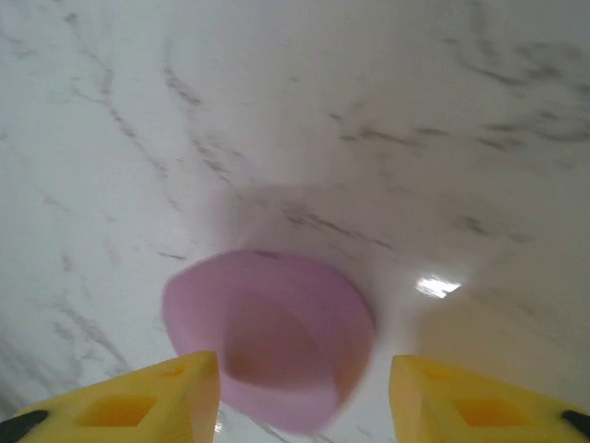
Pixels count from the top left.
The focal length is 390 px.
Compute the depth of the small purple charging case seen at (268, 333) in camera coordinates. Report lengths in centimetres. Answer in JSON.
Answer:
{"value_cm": 8.7}
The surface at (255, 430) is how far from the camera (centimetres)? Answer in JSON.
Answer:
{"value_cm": 15.9}
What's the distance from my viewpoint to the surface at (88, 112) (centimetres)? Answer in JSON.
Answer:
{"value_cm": 14.4}
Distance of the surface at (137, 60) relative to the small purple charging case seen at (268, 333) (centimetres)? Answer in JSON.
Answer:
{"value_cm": 8.9}
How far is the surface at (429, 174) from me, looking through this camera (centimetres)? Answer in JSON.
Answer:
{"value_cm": 7.7}
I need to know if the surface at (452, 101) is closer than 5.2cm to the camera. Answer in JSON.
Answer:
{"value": false}
